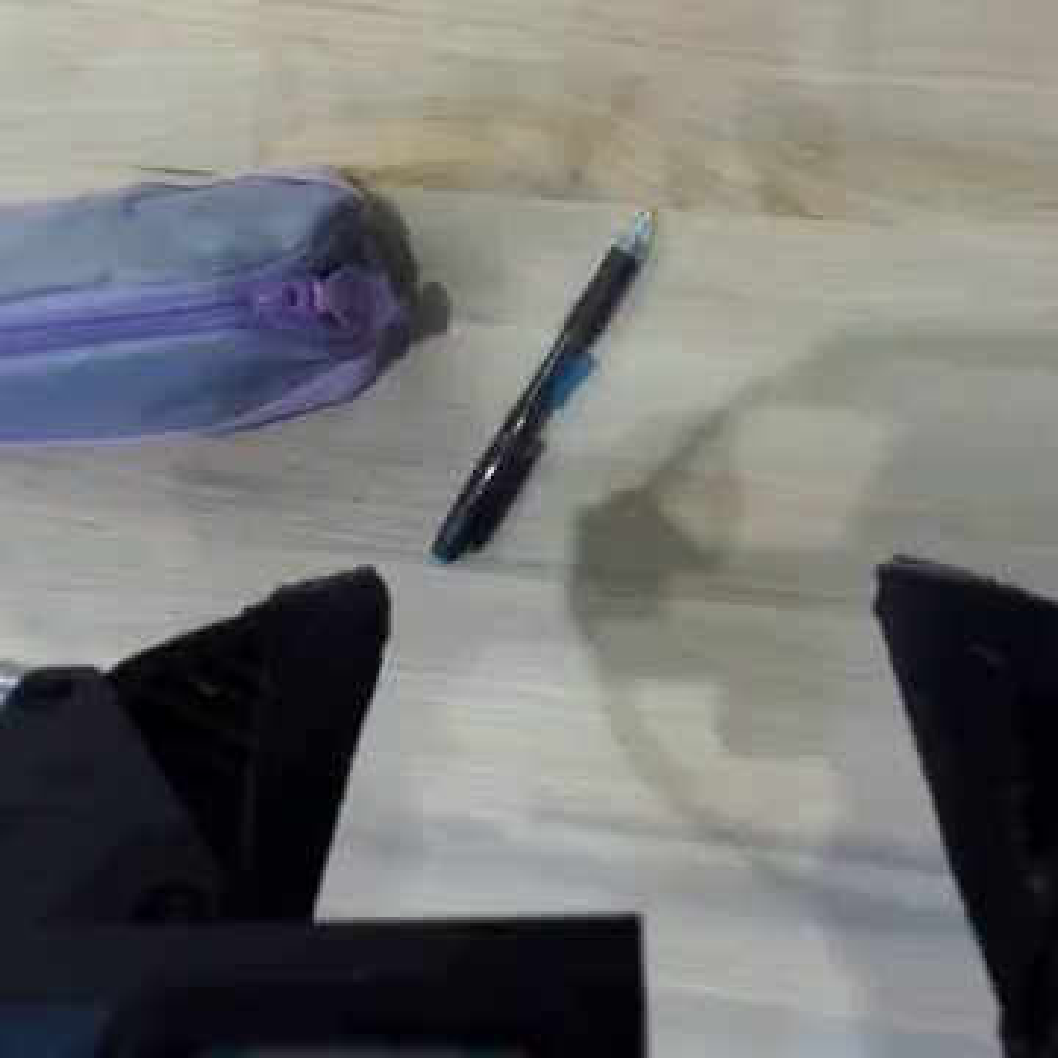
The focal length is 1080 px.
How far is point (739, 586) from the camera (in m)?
0.384
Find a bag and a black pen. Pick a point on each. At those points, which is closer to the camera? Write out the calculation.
Bag: at (151, 310), depth ≈ 30.8 cm
Black pen: at (504, 468), depth ≈ 38.5 cm
Compare the depths: 30.8 < 38.5
Closer: bag
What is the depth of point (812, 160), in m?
0.372
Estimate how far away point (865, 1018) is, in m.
0.389
